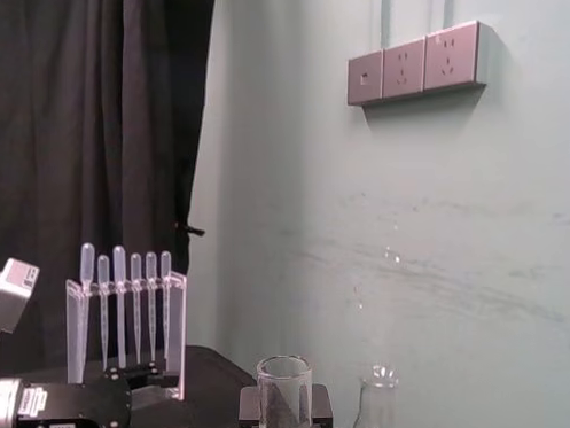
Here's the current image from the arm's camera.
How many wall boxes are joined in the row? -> There are three boxes joined in a row on the wall.
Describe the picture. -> A rack of plastic droppers stands in front of a black curtain, with clear glassware nearby and power outlets on a pale green wall.
How far do you reckon the tube at (285, 399) is from the surface at (56, 216)? Report lengths in meters. -> 1.136
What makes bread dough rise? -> Yeast
